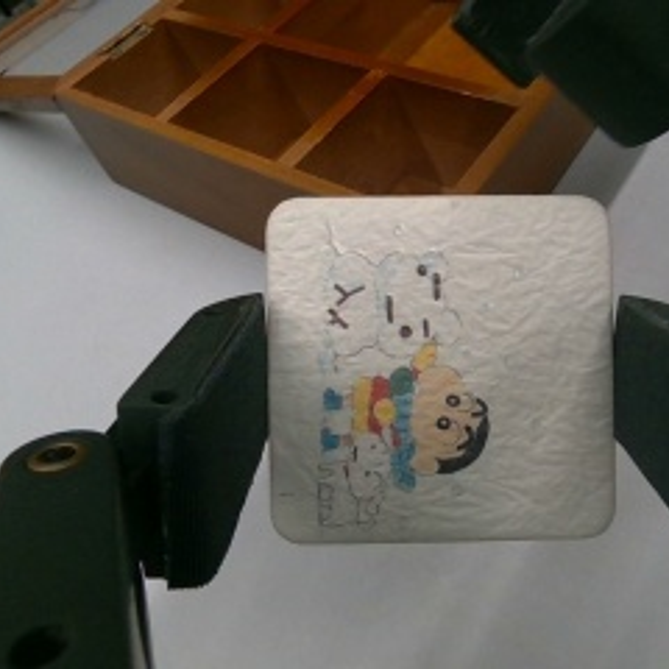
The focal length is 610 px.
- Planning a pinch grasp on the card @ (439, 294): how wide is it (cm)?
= 5.2
